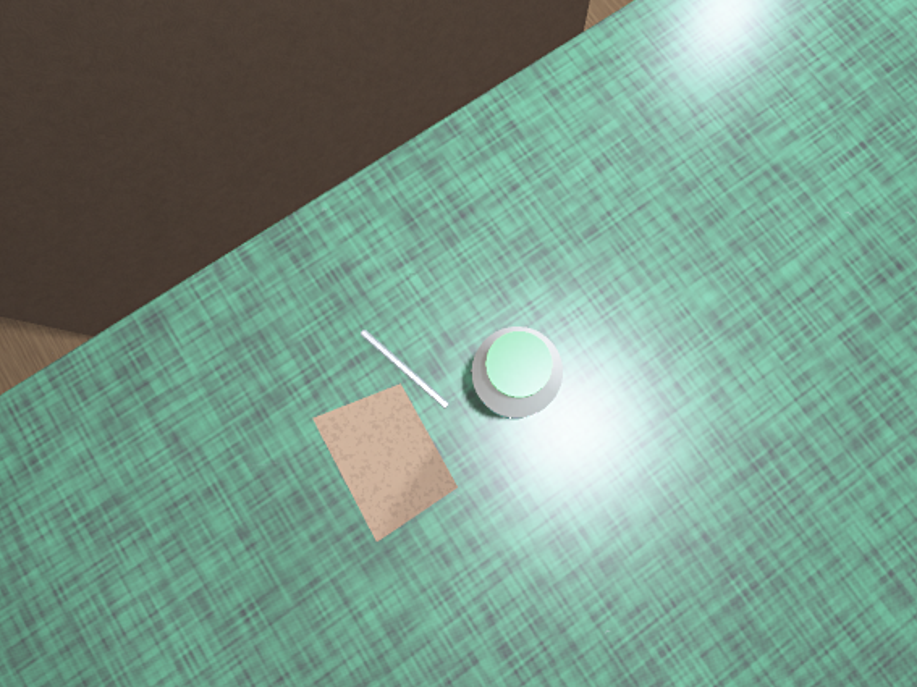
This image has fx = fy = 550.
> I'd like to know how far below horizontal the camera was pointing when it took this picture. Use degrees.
about 80 deg
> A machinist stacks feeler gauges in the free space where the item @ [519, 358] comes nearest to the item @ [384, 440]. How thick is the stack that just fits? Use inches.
about 1.6 inches
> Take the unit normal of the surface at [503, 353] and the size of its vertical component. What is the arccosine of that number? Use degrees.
about 0 deg
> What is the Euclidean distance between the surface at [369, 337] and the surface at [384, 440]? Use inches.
about 2.8 inches
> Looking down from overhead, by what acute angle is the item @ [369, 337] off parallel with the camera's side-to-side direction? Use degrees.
about 41 deg
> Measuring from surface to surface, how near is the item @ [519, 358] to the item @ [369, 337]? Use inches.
about 0.8 inches
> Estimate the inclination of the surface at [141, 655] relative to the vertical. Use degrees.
about 90 deg
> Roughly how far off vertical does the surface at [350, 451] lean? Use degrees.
about 42 deg
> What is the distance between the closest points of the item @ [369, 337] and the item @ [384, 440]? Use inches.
about 0.3 inches
